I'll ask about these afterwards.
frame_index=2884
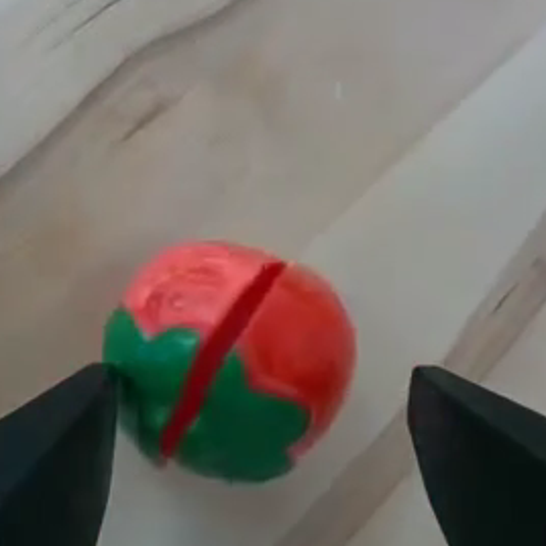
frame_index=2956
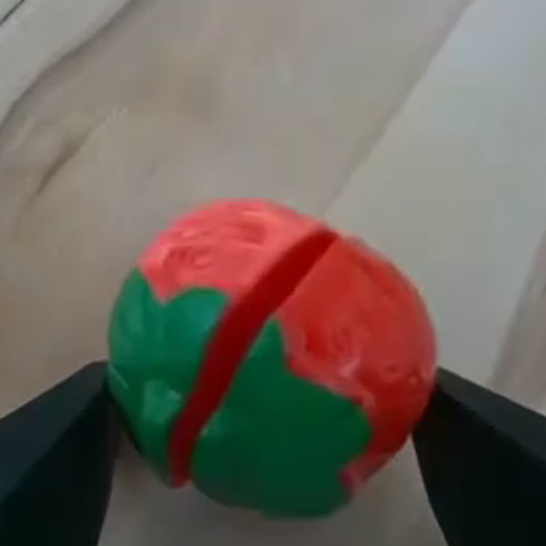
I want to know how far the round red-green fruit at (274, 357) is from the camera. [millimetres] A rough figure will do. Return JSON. {"answer_mm": 80}
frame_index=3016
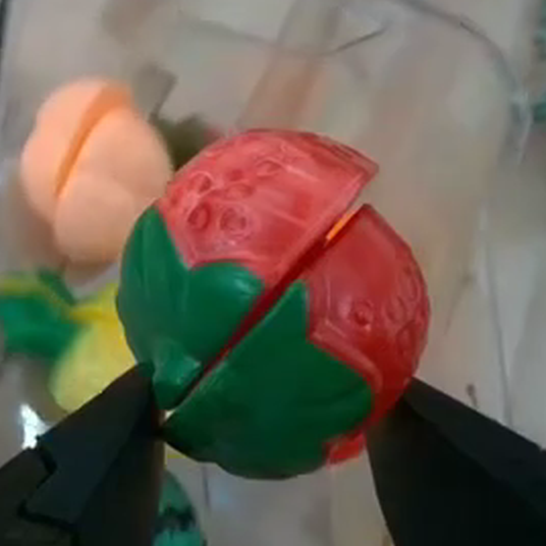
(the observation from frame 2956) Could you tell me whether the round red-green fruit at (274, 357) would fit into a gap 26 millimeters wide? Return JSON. {"answer": false}
